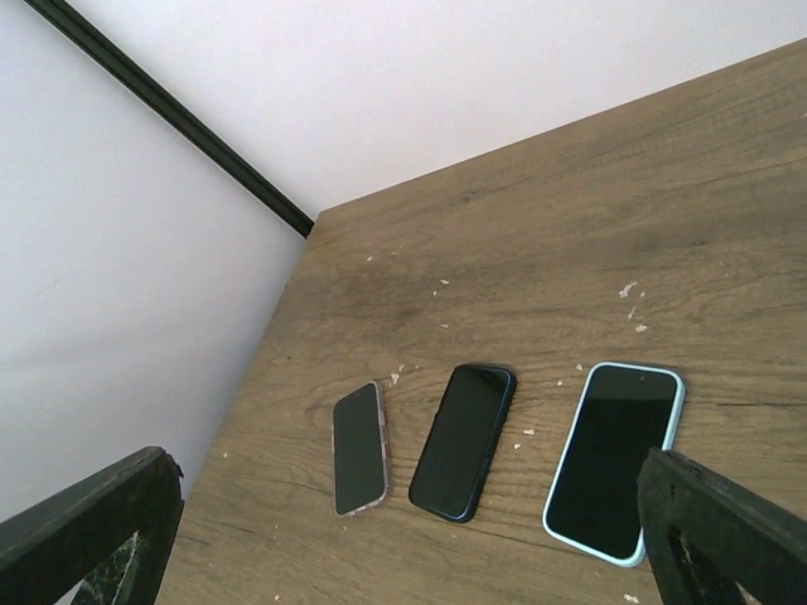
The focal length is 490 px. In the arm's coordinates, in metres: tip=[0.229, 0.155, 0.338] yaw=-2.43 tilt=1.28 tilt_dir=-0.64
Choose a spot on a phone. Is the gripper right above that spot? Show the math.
Phone: at (628, 409)
Spot straight below the gripper: below the image
Offset right in the image: about -0.009 m
Offset up in the image: about 0.170 m
Image right, in the arm's axes = (cos(yaw), sin(yaw)) = (cos(-2.43), sin(-2.43)) = (-0.757, -0.653)
Image up, in the arm's axes = (-sin(yaw), cos(yaw)) = (0.653, -0.757)
Move = offset right * image right + offset up * image up = -0.009 * (-0.757, -0.653) + 0.170 * (0.653, -0.757) = (0.118, -0.123) m
Goal = tip + move = (0.229, 0.155) + (0.118, -0.123) = (0.347, 0.032) m
Distance to move = sqrt(0.118^2 + (-0.123)^2) = 0.170 m
Lined up (within 0.02 m)? 0.170 >= 0.02, so no
